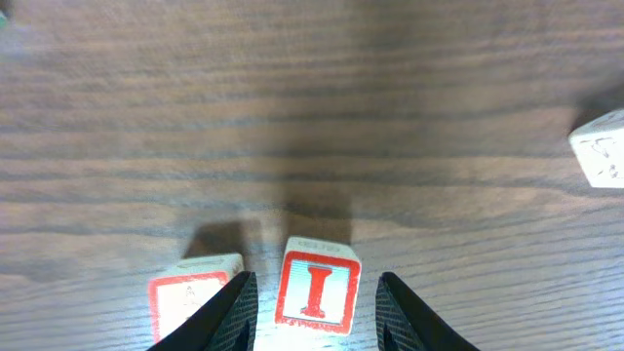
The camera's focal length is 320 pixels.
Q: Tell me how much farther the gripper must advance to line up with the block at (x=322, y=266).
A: About 2.2 cm
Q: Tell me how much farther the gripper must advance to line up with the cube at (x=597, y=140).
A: About 6.5 cm
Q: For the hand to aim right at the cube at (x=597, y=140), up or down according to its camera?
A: Up
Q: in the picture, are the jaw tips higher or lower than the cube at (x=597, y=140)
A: Lower
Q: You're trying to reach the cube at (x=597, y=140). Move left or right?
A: Right
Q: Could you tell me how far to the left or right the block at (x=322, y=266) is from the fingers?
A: Right: 0.4 cm
